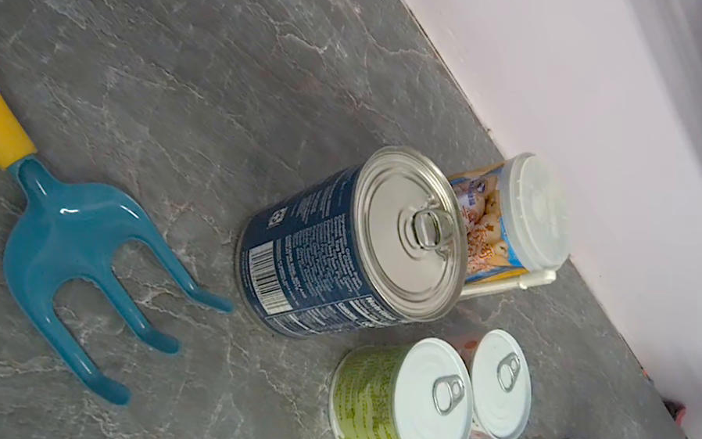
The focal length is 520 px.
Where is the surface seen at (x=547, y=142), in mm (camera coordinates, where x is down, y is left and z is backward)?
(-76, -214, -564)

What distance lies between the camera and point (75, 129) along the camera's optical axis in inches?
11.00

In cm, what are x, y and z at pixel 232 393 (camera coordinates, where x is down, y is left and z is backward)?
(9.4, 6.7, -30.3)

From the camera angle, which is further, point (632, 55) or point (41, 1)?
point (632, 55)

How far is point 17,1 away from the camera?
275 millimetres

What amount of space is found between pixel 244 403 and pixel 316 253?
0.345 feet

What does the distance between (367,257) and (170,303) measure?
11.8cm

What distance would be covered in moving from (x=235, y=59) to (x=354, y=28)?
0.127 m

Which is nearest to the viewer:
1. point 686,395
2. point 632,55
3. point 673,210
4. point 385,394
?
point 385,394

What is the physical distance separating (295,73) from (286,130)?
0.043 metres

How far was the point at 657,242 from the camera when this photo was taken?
0.593 metres

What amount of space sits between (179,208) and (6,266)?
0.091m

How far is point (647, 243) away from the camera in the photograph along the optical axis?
60.1 centimetres

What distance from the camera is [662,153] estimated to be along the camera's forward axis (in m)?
0.526

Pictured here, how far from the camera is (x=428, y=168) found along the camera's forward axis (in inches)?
11.42

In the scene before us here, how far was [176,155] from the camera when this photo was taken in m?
0.313

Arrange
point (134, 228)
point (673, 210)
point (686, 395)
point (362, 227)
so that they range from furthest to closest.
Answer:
1. point (686, 395)
2. point (673, 210)
3. point (134, 228)
4. point (362, 227)

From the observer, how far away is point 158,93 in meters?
0.314

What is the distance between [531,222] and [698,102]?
316 millimetres

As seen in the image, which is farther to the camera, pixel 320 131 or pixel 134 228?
pixel 320 131

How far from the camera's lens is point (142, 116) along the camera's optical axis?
1.000ft

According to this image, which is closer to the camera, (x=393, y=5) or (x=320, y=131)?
(x=320, y=131)

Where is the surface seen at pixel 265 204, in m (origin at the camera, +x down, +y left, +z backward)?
(-0.008, 0.054, -0.347)
